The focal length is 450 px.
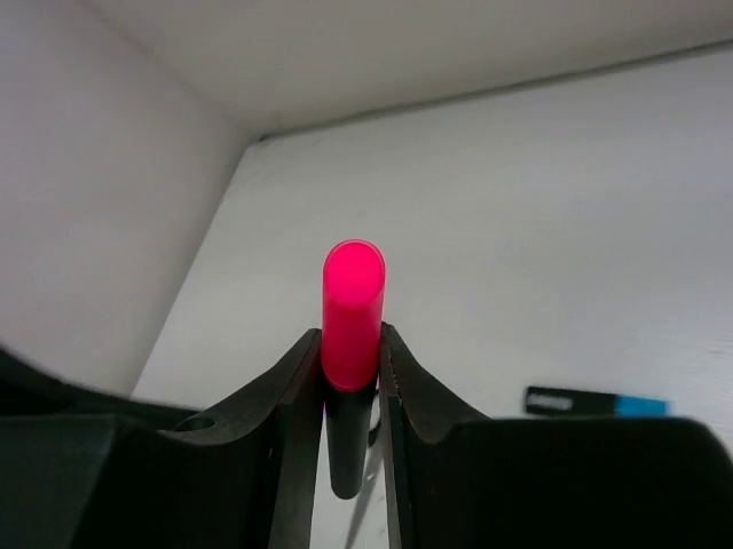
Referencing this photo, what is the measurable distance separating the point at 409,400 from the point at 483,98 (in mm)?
577

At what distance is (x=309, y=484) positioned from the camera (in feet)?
0.389

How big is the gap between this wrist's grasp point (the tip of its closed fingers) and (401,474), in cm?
7.5

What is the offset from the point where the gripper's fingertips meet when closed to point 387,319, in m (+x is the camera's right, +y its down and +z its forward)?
(0.027, 0.029, 0.366)

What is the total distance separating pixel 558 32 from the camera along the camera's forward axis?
1.614 ft

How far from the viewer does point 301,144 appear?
2.593ft

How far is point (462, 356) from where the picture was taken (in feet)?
1.455

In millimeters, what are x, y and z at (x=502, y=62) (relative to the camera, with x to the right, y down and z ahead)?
(164, -265, 551)

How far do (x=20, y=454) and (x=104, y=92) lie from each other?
2.880ft

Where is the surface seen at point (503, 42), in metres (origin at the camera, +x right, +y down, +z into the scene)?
(0.158, -0.275, 0.525)

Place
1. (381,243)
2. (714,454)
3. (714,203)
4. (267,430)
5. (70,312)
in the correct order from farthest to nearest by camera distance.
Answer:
1. (70,312)
2. (381,243)
3. (714,203)
4. (267,430)
5. (714,454)

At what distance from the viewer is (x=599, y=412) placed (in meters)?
0.341

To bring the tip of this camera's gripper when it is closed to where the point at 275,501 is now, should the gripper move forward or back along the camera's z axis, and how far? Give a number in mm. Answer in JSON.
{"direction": "back", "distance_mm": 71}

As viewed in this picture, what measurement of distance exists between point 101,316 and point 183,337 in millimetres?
149

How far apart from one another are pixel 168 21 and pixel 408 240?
511 millimetres

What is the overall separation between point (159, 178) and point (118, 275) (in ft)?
0.613

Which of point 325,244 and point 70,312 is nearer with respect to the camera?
point 325,244

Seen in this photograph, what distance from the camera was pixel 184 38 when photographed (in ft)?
2.328

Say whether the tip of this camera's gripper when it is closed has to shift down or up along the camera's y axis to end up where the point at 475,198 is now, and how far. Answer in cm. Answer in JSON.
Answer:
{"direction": "up", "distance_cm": 11.0}

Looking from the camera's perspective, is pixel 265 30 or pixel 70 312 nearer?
pixel 265 30

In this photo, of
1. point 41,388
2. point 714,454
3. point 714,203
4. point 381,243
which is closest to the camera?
point 714,454

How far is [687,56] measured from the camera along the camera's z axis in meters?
0.443

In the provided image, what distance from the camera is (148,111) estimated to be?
0.792 m

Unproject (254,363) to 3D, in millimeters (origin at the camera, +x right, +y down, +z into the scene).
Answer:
(-154, 116, 613)

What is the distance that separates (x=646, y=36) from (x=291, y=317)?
20.32 inches

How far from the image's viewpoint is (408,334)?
19.35 inches

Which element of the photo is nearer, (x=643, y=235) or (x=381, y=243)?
(x=643, y=235)
